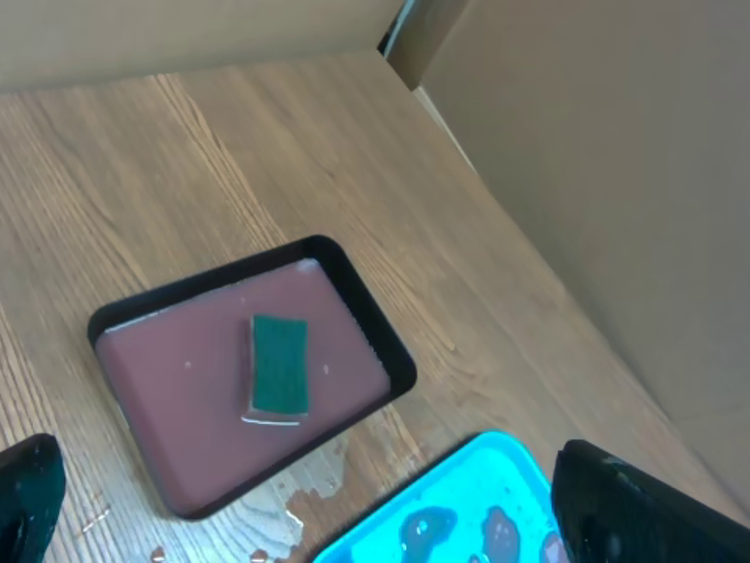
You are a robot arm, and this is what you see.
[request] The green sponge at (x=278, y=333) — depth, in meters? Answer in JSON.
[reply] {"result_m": 0.477}
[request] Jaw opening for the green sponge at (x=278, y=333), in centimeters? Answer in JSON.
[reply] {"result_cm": 4.6}
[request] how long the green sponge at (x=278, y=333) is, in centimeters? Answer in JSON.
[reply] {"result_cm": 8.8}
